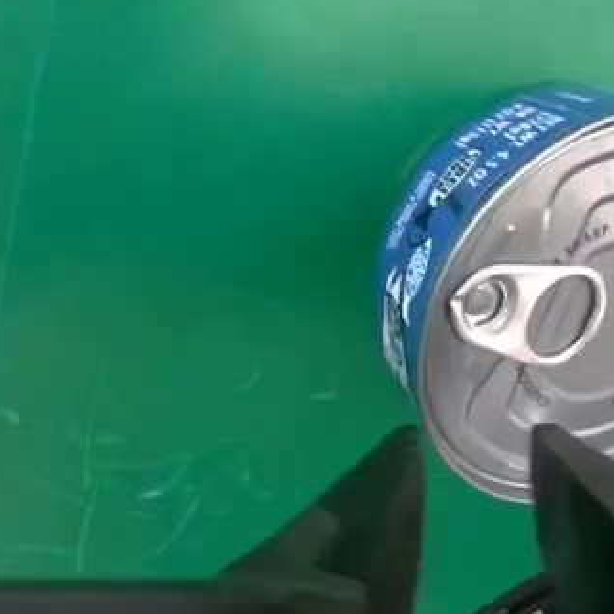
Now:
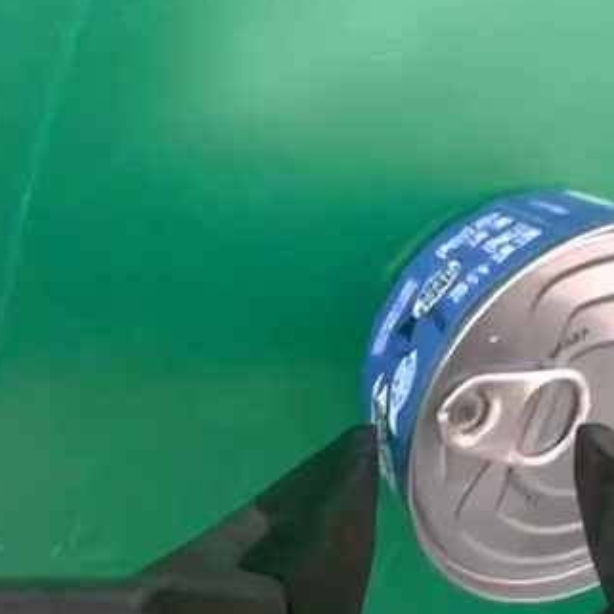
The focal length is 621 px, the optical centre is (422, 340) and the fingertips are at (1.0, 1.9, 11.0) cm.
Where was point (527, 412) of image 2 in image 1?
[542, 307]
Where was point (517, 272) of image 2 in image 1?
[538, 157]
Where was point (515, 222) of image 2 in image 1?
[538, 111]
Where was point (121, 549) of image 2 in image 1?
[133, 434]
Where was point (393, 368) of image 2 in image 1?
[407, 257]
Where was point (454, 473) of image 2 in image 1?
[465, 366]
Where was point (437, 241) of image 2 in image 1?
[456, 134]
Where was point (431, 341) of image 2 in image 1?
[446, 227]
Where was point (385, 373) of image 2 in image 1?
[399, 264]
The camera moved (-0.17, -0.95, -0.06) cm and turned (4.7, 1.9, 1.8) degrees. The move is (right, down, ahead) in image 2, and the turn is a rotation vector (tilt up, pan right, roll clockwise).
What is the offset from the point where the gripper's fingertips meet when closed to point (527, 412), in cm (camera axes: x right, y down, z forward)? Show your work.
Match in image 1: (542, 307)
Lens distortion: small
With the camera's turn undone = (542, 307) rotated by (-4.7, -1.9, -1.8) degrees = (520, 355)
Parallax in y = 355 - 412 = -57 px
Pixels from centre = 355 - 340 = 15 px
Depth = (focal length * move down - pixels from centre * move ahead) / parallax = (621 * (-0.95) - 15 * (-0.06)) / (-57) = (-589.95 - (-0.9)) / (-57) = -589.05 / (-57) = 10.3 cm
Right of the camera = (x - centre x) * depth / focal length = (527 - 422) * 10.3 / 621 = 1.7 cm
Down from the camera = (y - centre y) * depth / focal length = (412 - 340) * 10.3 / 621 = 1.2 cm
Offset = (right, down, depth) - fingertips = (1.7, 1.2, 10.3) - (1.0, 1.9, 11.0) = (0.7, -0.7, -0.7) cm
If I closed now, would that point be between the fingertips? yes
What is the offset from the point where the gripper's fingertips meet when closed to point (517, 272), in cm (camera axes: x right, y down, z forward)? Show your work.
Match in image 1: (538, 157)
Lens distortion: small
With the camera's turn undone = (538, 157) rotated by (-4.7, -1.9, -1.8) degrees = (510, 209)
Parallax in y = 209 - 272 = -63 px
Pixels from centre = 209 - 340 = -131 px
Depth = (focal length * move down - pixels from centre * move ahead) / parallax = (621 * (-0.95) - (-131) * (-0.06)) / (-63) = (-589.95 - 7.86) / (-63) = -597.81 / (-63) = 9.5 cm
Right of the camera = (x - centre x) * depth / focal length = (517 - 422) * 9.5 / 621 = 1.5 cm
Down from the camera = (y - centre y) * depth / focal length = (272 - 340) * 9.5 / 621 = -1.0 cm
Offset = (right, down, depth) - fingertips = (1.5, -1.0, 9.5) - (1.0, 1.9, 11.0) = (0.5, -2.9, -1.5) cm
If I closed now, would that point be between the fingertips? no
